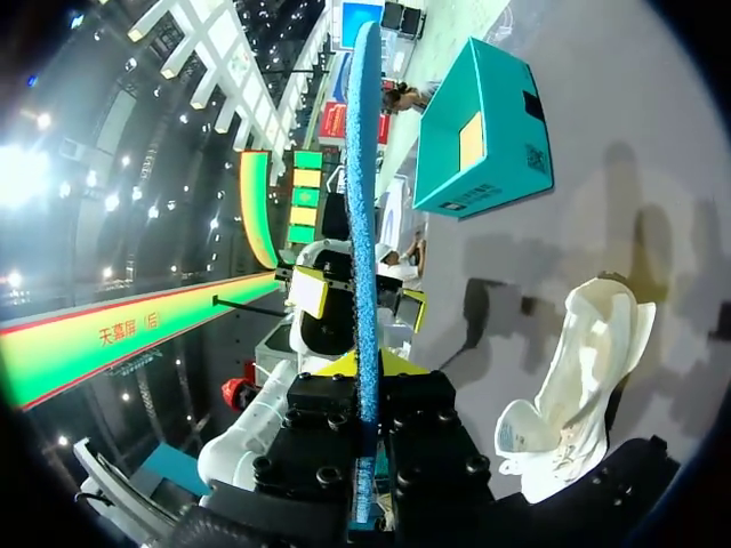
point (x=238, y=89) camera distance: 4.8 m.
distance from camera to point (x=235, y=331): 6.8 m.
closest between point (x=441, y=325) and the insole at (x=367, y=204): The insole at (x=367, y=204).
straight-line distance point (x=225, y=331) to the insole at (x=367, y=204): 8.4 m.
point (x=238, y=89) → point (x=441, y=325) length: 7.7 m.
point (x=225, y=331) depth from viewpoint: 6.7 m.
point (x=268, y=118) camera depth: 6.7 m.
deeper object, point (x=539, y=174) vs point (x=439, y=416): Point (x=539, y=174).
